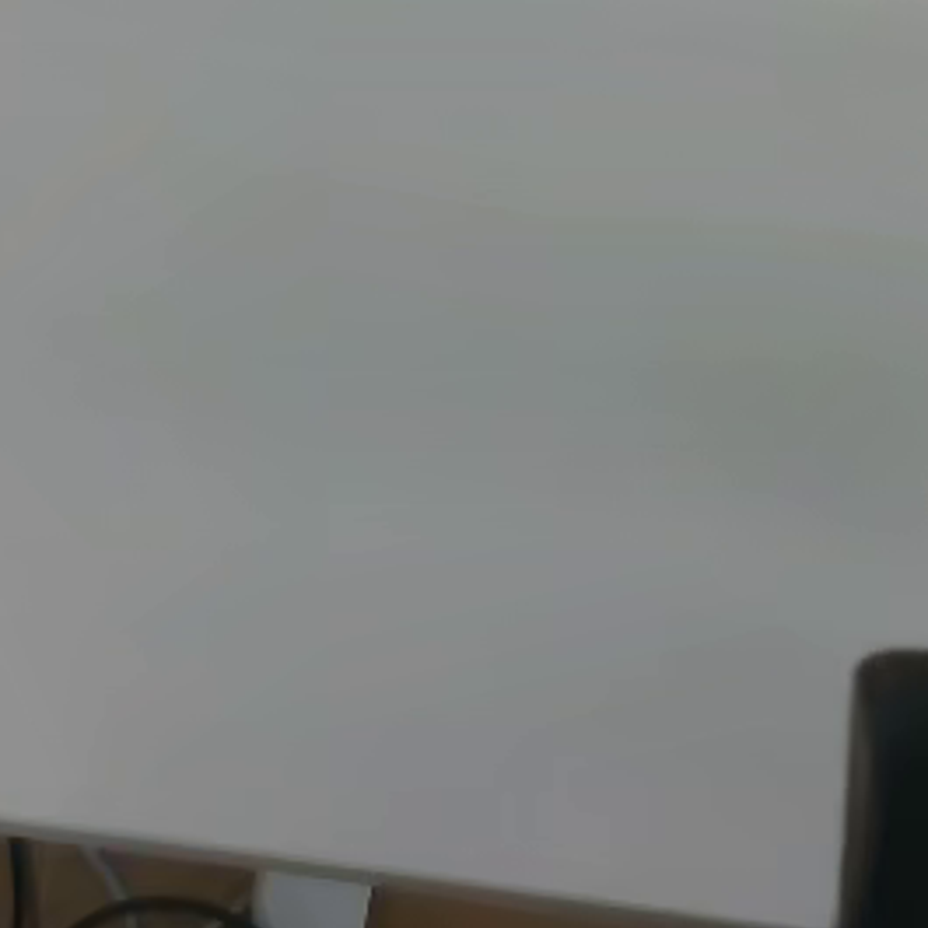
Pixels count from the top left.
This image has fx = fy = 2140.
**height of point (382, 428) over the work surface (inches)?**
0.0 in

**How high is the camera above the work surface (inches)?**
18.2 in

